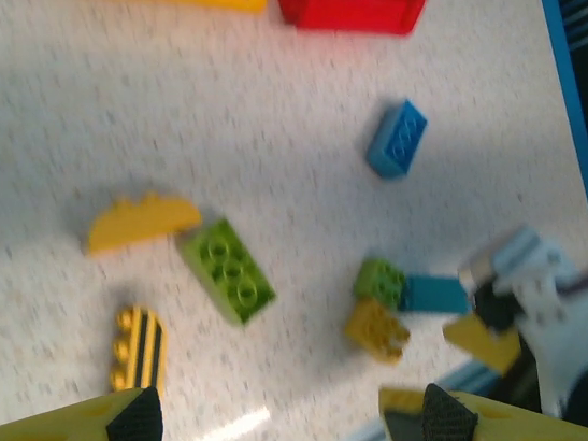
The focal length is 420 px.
<question>Need depth of the yellow arched brick at pixel (142,222) from the camera. Give it in centimetres.</question>
<answer>The depth is 22.5 cm.</answer>
<question>am i left of the yellow arched brick at pixel (142,222)
Reply YES or NO.</question>
<answer>NO</answer>
